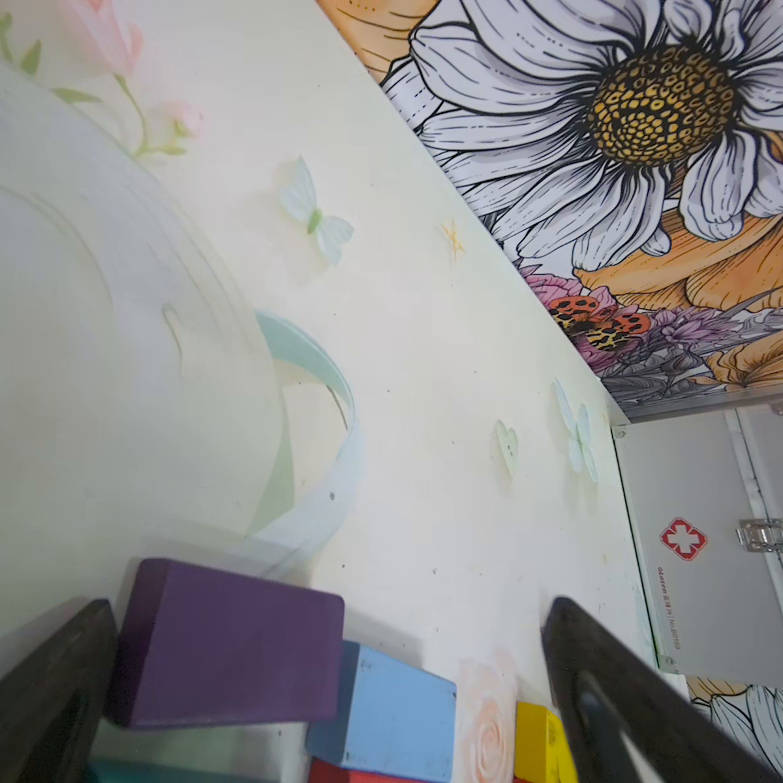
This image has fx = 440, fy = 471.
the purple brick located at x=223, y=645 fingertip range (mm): 27
